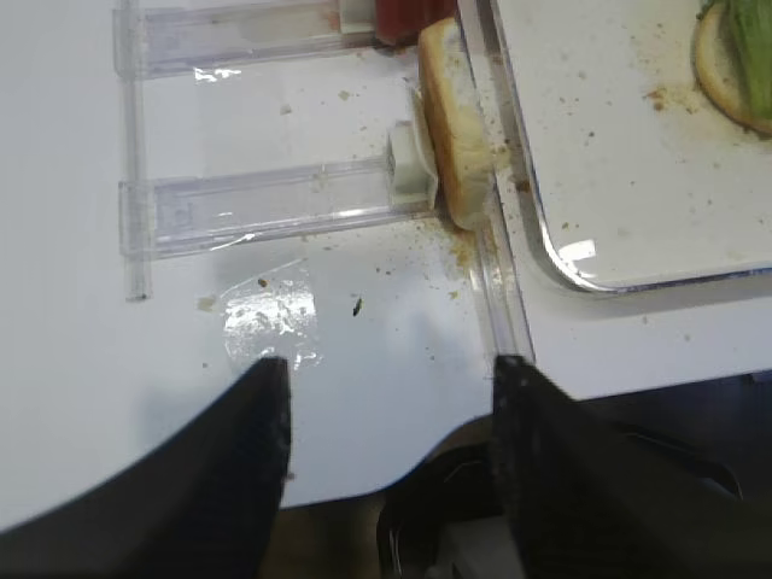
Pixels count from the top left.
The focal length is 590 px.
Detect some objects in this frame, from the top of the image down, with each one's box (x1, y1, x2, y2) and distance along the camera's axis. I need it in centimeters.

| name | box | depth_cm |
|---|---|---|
| white tray | [498, 0, 772, 292] | 30.5 |
| bread slice | [695, 2, 772, 135] | 30.9 |
| bread slice | [419, 18, 493, 230] | 22.3 |

